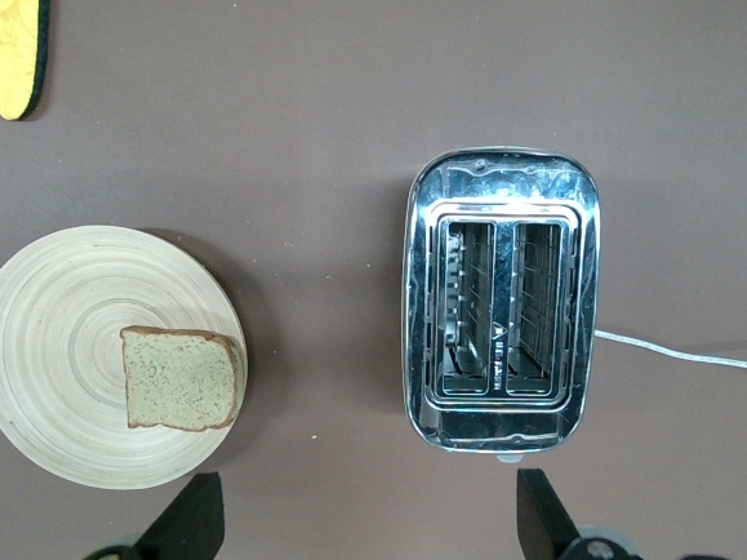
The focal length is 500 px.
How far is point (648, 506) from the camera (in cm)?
61.9
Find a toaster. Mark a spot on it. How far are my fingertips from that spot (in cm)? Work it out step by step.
Where the fingertips would meet: at (369, 479), depth ~ 16.4 cm
Toaster: at (502, 316), depth ~ 39.9 cm
Ahead = object depth - fingertip depth = 39.9 - 16.4 = 23.5 cm
Right of the fingertips ~ 9.0 cm
Down from the fingertips ~ -4.4 cm
Total distance = sqrt(ahead**2 + right**2 + down**2) = sqrt(23.5**2 + 9.0**2 + (-4.4)**2) = 25.5 cm
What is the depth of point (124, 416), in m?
0.59
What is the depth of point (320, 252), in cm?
57.1
